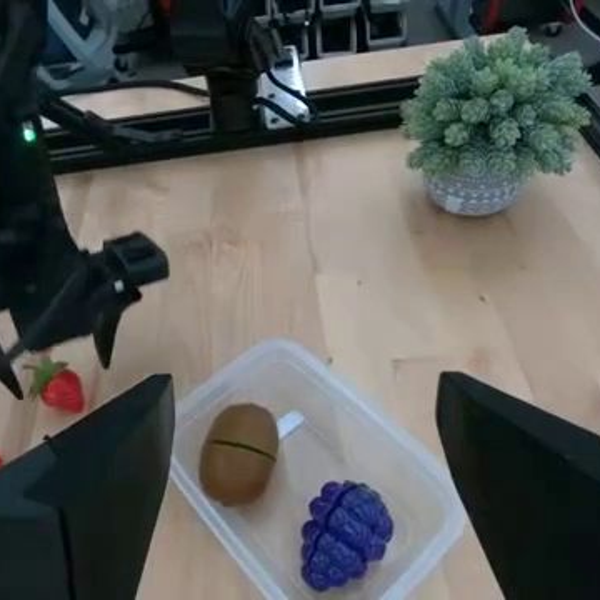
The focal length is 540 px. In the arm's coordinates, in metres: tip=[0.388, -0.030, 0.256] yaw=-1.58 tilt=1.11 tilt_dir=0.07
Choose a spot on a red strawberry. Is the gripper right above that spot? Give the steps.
Red strawberry: pixel (55, 384)
Where the gripper would land: below the image
Gap right in the image: about -0.196 m
Gap up in the image: about 0.172 m
Image right, in the arm's axes = (cos(yaw), sin(yaw)) = (cos(-1.58), sin(-1.58)) = (-0.009, -1.000)
Image up, in the arm's axes = (-sin(yaw), cos(yaw)) = (1.000, -0.009)
Move = gap right * image right + gap up * image up = -0.196 * (-0.009, -1.000) + 0.172 * (1.000, -0.009) = (0.174, 0.194) m
Target = tip + move = (0.388, -0.030) + (0.174, 0.194) = (0.562, 0.164) m
Length of the move = sqrt(0.174^2 + 0.194^2) = 0.261 m
Lined up (within 0.02 m)? 0.261 >= 0.02, so no
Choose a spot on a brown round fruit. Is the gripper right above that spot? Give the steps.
Brown round fruit: pixel (240, 447)
Where the gripper would land: below the image
Gap right in the image: about -0.049 m
Gap up in the image: about 0.103 m
Image right, in the arm's axes = (cos(yaw), sin(yaw)) = (cos(-1.58), sin(-1.58)) = (-0.009, -1.000)
Image up, in the arm's axes = (-sin(yaw), cos(yaw)) = (1.000, -0.009)
Move = gap right * image right + gap up * image up = -0.049 * (-0.009, -1.000) + 0.103 * (1.000, -0.009) = (0.103, 0.048) m
Target = tip + move = (0.388, -0.030) + (0.103, 0.048) = (0.491, 0.018) m
Length of the move = sqrt(0.103^2 + 0.048^2) = 0.114 m
Lined up (within 0.02 m)? 0.114 >= 0.02, so no
